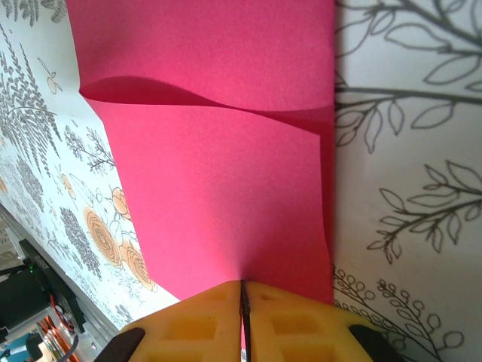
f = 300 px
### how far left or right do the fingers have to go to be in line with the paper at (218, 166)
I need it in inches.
left by 0.3

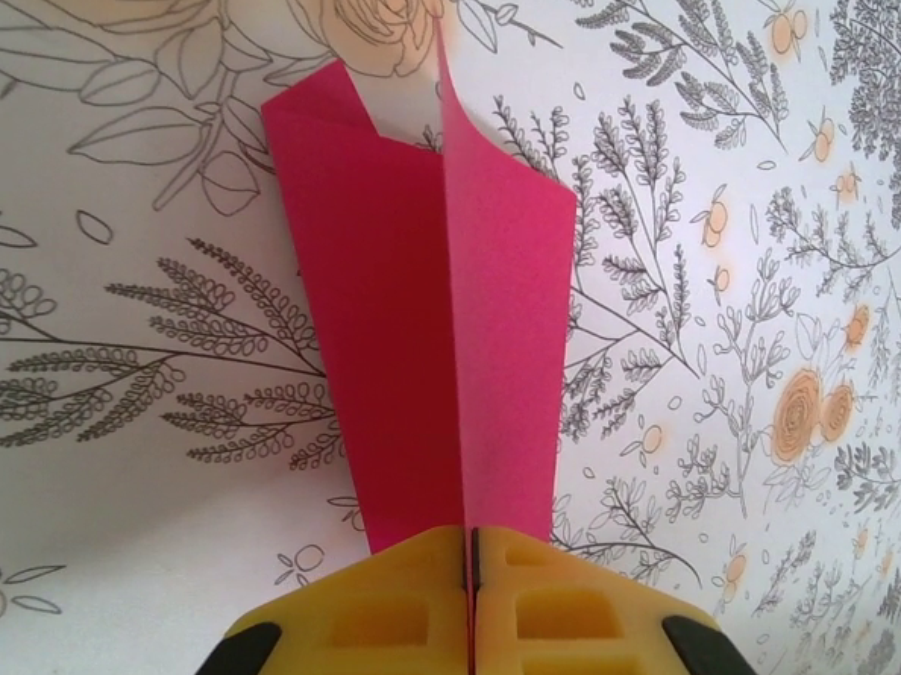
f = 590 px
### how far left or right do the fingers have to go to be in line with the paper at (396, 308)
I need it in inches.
left by 0.6

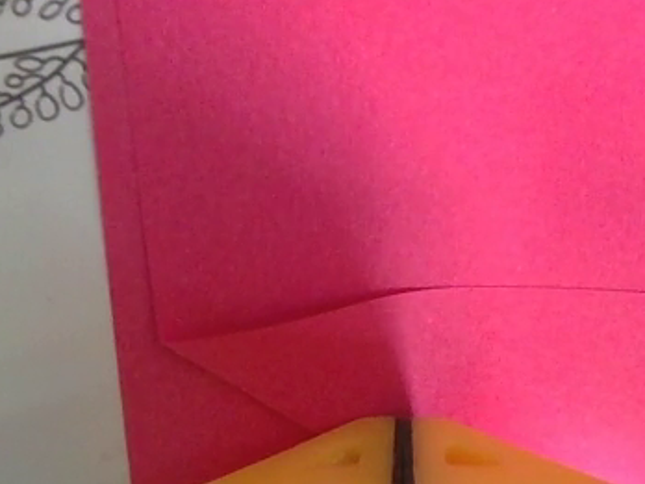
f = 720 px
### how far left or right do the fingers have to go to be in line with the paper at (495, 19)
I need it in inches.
right by 0.4

